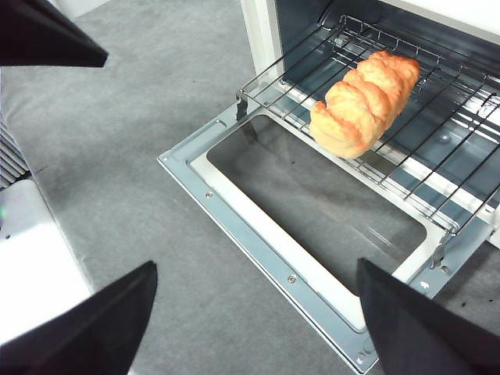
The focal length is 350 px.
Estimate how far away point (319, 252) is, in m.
0.347
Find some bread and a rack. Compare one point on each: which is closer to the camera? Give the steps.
Bread: at (367, 101), depth ≈ 28.6 cm
Rack: at (436, 156), depth ≈ 35.5 cm
Depths: 28.6 < 35.5
Closer: bread
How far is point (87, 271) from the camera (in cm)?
37.6
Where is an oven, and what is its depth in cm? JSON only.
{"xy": [410, 206], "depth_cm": 32.2}
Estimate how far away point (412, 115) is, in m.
0.387
